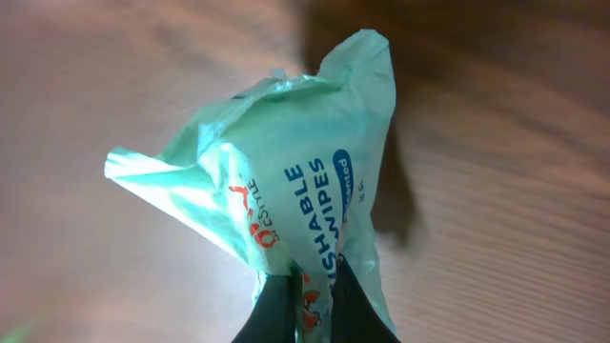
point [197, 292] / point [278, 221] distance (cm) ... 14.0
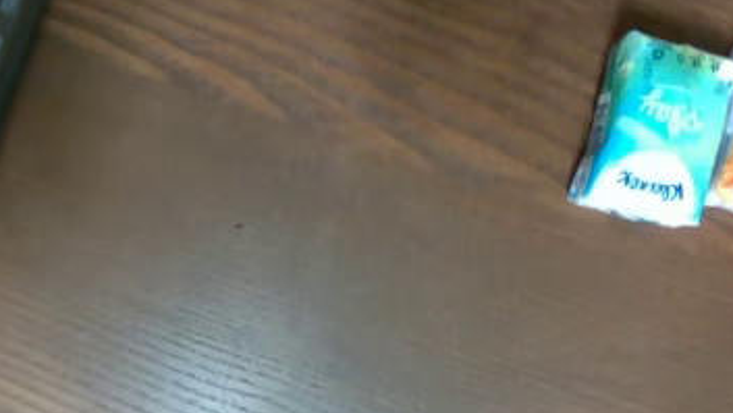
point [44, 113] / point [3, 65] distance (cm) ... 3.6
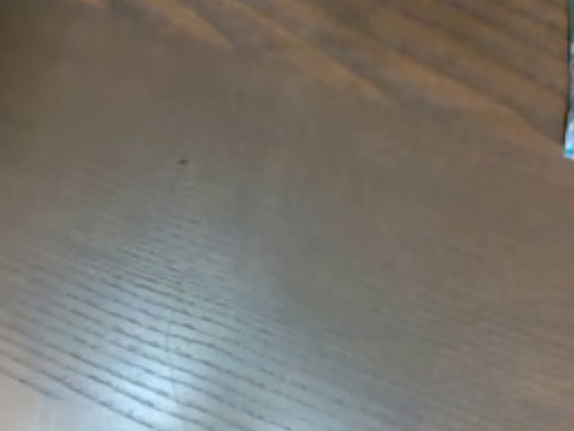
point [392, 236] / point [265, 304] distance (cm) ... 6.6
